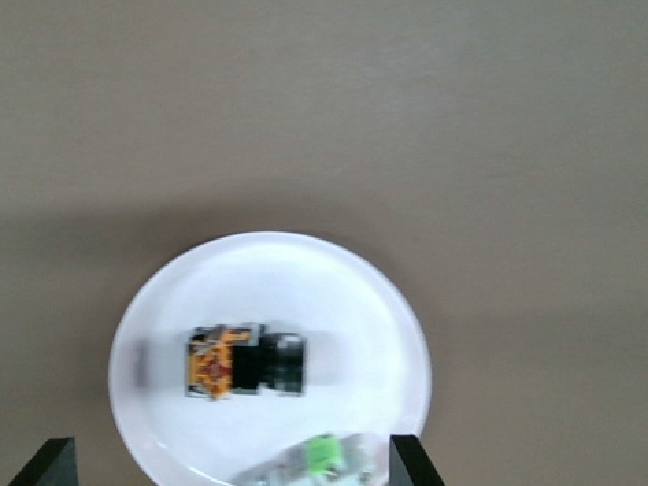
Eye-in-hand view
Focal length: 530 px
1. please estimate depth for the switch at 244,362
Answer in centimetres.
28.9
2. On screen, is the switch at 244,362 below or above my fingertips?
above
